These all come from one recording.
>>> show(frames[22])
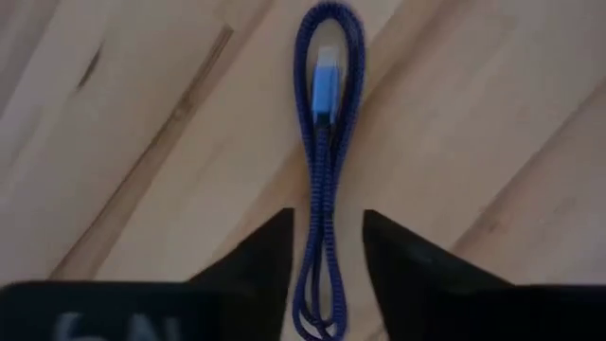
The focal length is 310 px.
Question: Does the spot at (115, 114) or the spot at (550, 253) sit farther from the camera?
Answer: The spot at (550, 253)

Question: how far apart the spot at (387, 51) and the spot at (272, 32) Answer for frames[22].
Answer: 0.050 m

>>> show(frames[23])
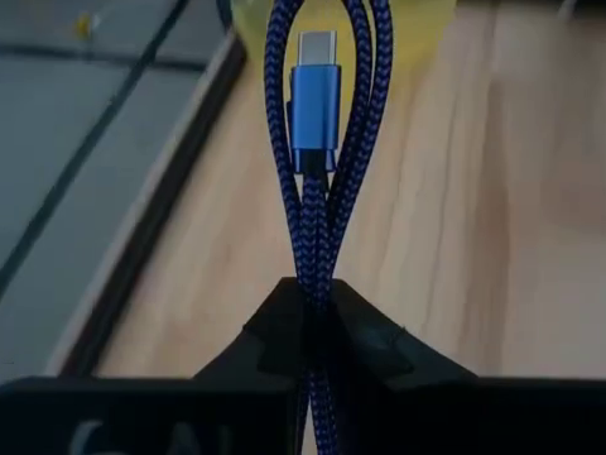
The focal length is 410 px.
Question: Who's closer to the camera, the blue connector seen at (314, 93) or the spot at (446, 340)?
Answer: The blue connector seen at (314, 93)

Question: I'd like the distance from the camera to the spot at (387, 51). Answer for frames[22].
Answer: 0.133 m

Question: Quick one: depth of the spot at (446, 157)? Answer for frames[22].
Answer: 0.146 m

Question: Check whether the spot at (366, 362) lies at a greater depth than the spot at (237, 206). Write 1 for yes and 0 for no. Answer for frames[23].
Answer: 0

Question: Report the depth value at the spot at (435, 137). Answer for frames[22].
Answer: 0.143 m

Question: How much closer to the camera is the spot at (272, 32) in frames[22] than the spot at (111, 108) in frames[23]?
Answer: 1.639 m

